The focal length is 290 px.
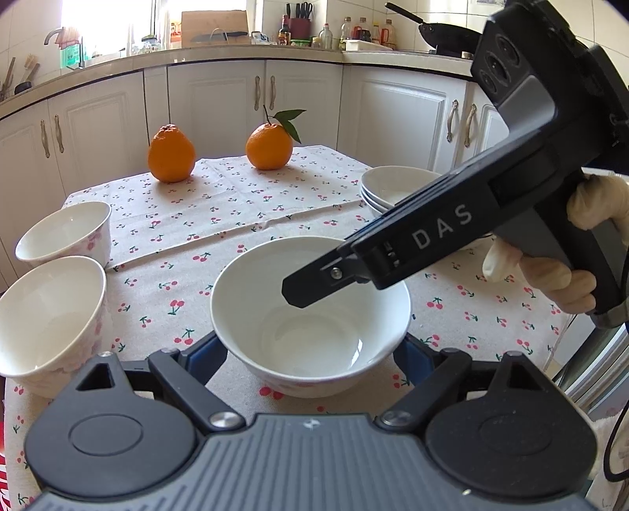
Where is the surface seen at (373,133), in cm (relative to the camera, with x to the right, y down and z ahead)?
(25.2, -53.0, 109.3)

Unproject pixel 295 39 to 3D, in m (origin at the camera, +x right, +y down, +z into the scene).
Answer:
(-0.088, -1.187, 1.214)

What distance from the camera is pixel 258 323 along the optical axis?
0.173 metres

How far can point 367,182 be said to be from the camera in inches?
13.66

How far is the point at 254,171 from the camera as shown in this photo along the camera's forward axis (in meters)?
0.468

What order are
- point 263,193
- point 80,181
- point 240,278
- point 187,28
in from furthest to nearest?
1. point 187,28
2. point 80,181
3. point 263,193
4. point 240,278

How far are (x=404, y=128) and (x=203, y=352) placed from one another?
1.059 metres

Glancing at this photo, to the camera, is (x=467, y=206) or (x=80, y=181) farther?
(x=80, y=181)

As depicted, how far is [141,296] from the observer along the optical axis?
0.704 ft

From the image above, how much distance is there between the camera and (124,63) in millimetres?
631

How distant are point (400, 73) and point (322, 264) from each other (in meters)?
1.054

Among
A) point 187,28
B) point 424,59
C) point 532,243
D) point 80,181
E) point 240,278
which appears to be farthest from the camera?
point 187,28

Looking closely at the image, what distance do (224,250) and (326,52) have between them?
1109mm

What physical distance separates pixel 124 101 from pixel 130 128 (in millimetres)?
105

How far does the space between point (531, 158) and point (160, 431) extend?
124mm

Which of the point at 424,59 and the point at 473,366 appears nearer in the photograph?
the point at 473,366

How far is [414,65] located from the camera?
75.6cm

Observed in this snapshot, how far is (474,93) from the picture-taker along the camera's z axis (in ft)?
2.190

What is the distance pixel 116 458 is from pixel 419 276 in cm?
26.3

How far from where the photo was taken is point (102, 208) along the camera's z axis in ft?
0.773

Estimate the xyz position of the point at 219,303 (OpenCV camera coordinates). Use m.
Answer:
(-0.047, 0.020, 0.145)

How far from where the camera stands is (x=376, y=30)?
3.921 feet

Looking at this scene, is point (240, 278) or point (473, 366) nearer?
point (473, 366)
